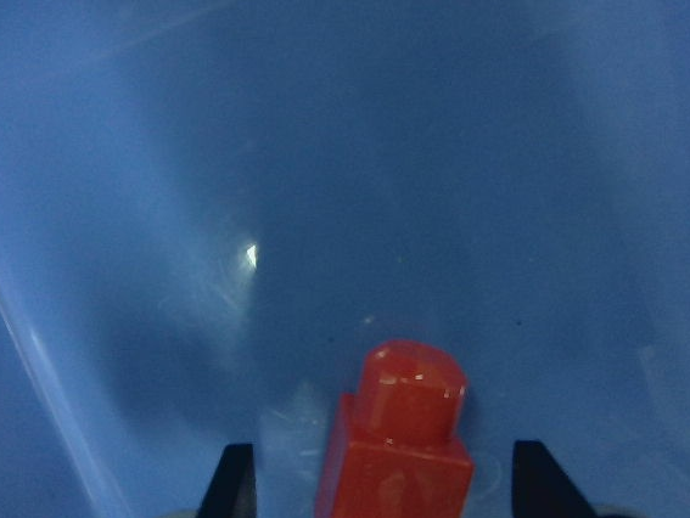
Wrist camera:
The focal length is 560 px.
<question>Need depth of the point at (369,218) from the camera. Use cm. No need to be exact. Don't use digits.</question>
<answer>fifteen centimetres</answer>
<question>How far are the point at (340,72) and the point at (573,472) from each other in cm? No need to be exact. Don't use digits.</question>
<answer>fourteen centimetres</answer>
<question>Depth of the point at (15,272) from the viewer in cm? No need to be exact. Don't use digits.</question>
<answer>fifteen centimetres</answer>
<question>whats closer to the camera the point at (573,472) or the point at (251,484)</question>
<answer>the point at (251,484)</answer>
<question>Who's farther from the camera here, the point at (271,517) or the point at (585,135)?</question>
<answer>the point at (585,135)</answer>
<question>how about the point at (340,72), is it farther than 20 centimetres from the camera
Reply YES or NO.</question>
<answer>NO</answer>
